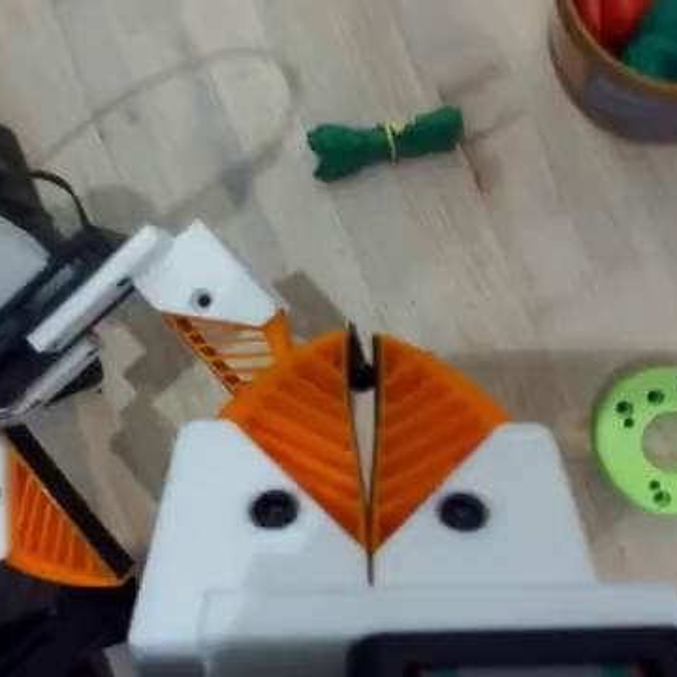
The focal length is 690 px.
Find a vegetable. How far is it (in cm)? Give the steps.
Pixel: (382, 138)
Edge pixels: (314, 155), (461, 134)
Size in pixels = √((461 − 314)² + (155 − 134)²) = 148 px
Actual size ≈ 9.5 cm
Depth = focal length × actual size / size in pixels = 690 × 9.5 / 148 = 44.3 cm
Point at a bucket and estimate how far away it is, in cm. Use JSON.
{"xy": [670, 66], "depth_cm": 36.3}
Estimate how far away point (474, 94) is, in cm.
45.4
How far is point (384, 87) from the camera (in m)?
0.463
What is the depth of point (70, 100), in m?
0.496
